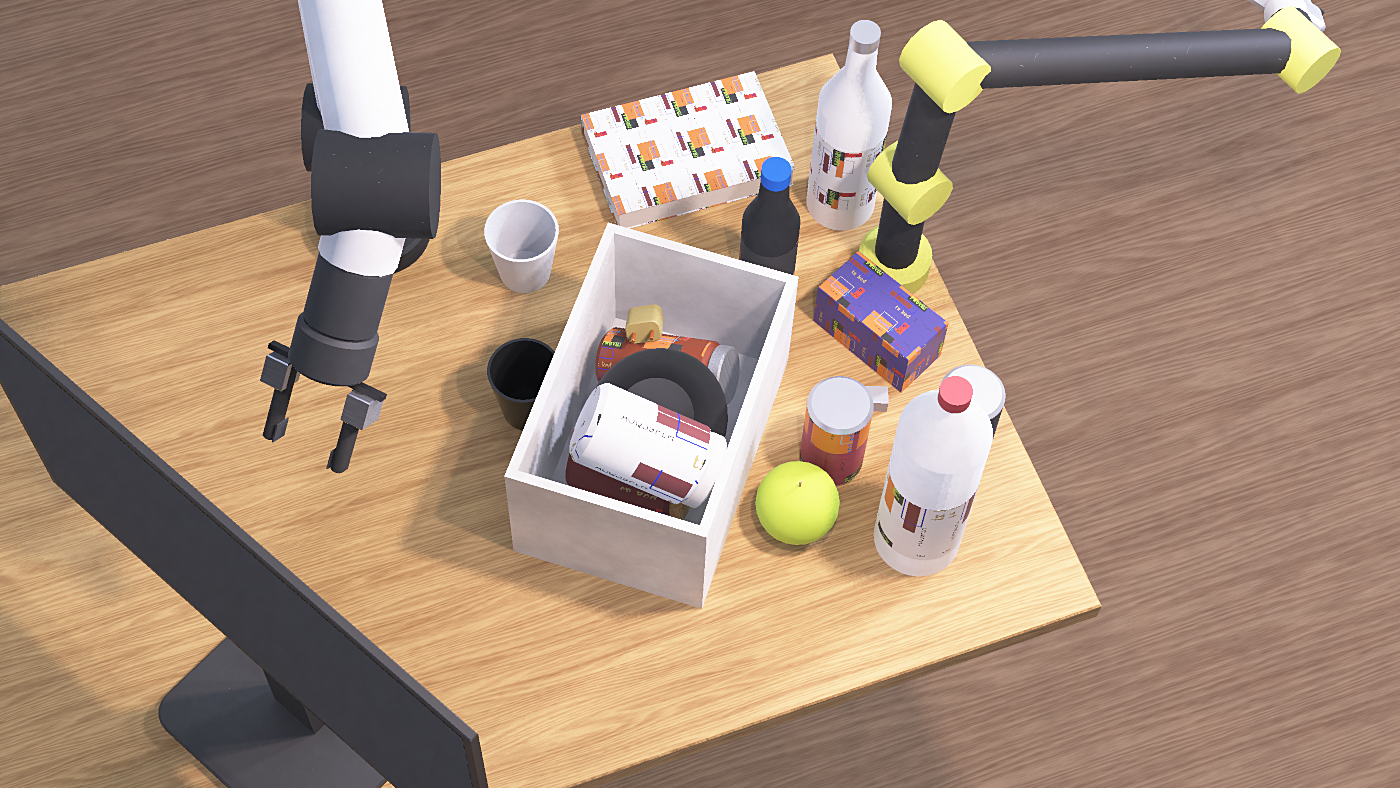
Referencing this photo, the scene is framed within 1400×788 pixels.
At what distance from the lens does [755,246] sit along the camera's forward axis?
86.59 inches

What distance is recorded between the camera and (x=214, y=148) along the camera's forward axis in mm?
3348

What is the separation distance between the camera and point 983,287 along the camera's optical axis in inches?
128.40

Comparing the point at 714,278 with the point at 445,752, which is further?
the point at 714,278

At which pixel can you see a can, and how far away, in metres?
(837, 427), 2.108 metres

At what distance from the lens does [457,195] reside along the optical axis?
2.373 meters

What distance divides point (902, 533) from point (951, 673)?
0.912 metres

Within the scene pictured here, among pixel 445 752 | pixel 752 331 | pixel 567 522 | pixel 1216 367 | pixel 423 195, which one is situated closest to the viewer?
pixel 445 752

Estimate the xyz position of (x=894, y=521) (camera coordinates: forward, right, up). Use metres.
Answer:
(2.091, 0.189, -0.124)

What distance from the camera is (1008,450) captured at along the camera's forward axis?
2.239m

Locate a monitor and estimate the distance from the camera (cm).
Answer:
(252, 610), 177.9 cm

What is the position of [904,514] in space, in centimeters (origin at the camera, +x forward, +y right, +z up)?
(206.2, 19.6, -11.6)

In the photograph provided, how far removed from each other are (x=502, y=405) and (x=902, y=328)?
420 millimetres

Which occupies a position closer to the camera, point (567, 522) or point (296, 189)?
point (567, 522)

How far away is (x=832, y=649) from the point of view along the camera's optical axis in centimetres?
212.7

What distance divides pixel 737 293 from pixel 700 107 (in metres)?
0.312

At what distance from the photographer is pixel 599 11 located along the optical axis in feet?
11.468

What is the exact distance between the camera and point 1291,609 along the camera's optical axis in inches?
118.89

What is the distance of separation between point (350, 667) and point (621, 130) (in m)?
0.898
